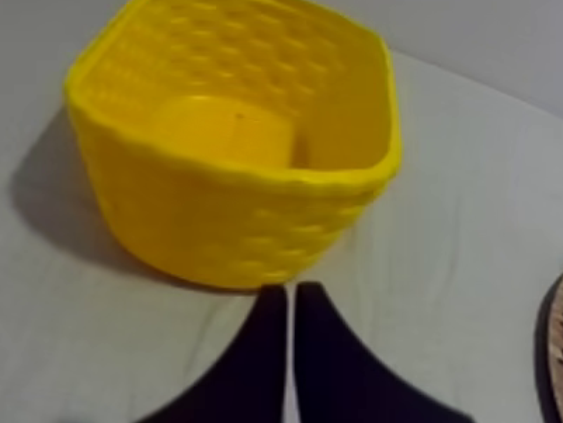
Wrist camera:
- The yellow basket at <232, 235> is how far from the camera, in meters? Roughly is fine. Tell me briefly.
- The range from the camera to the yellow basket at <232, 235> is 0.30 meters.
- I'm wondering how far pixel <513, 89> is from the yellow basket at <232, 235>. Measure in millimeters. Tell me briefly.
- Measured point to point, the yellow basket at <232, 235> and pixel <513, 89> are 536 millimeters apart.
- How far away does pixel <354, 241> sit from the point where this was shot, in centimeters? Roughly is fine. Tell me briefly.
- The distance from the camera to pixel <354, 241> is 42 centimeters.
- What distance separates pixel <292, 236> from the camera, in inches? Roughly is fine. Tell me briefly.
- The camera sees pixel <292, 236> at a depth of 12 inches.
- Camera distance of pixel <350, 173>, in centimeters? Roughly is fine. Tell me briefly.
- The distance between the lens and pixel <350, 173> is 28 centimeters.
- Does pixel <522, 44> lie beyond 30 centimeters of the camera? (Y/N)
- Y
